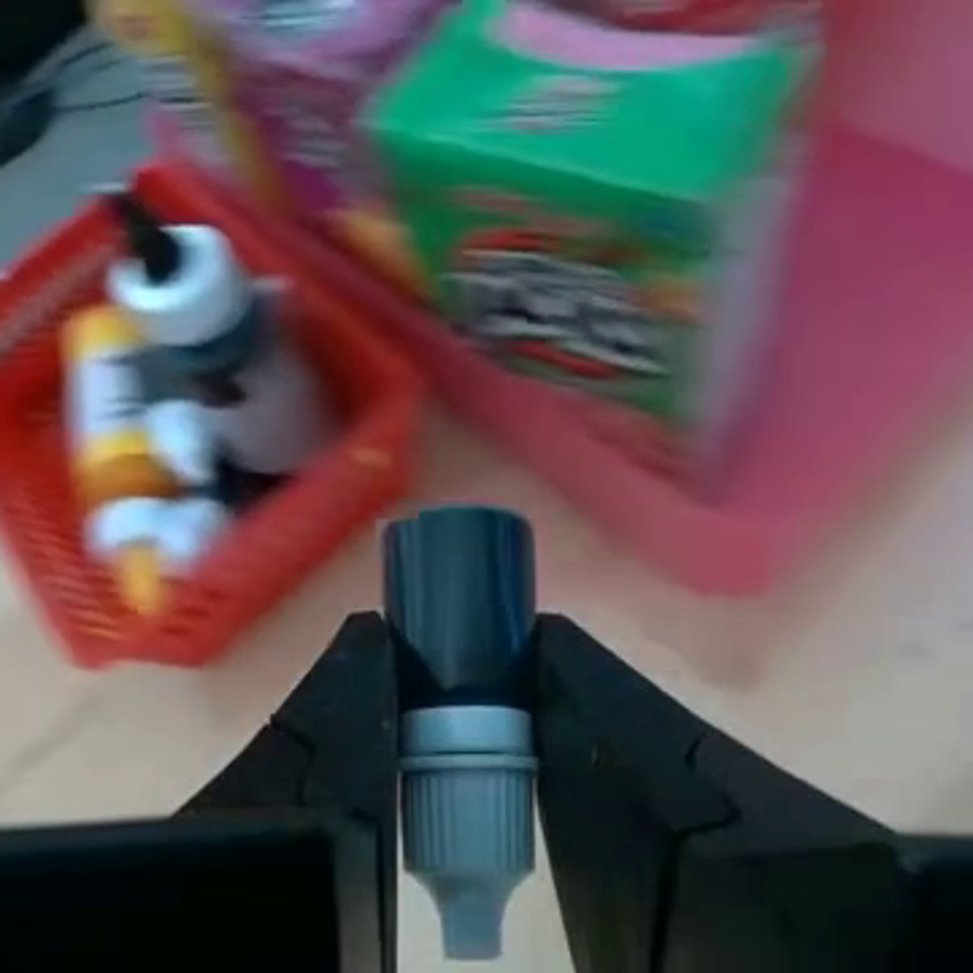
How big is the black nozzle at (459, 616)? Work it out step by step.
True size ≈ 2.2 cm
Edges: (459, 509), (459, 704)
Apparent size = 704 - 509 = 195 px
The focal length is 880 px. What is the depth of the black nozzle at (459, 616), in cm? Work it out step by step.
Distance = focal length × true size / apparent size = 880 × 2.2 / 195 = 9.9 cm
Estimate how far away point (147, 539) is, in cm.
25.7
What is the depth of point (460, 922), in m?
0.089
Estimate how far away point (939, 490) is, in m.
0.231
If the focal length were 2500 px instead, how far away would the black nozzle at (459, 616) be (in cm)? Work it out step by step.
Distance = focal length × true size / apparent size = 2500 × 2.2 / 195 = 28.2 cm
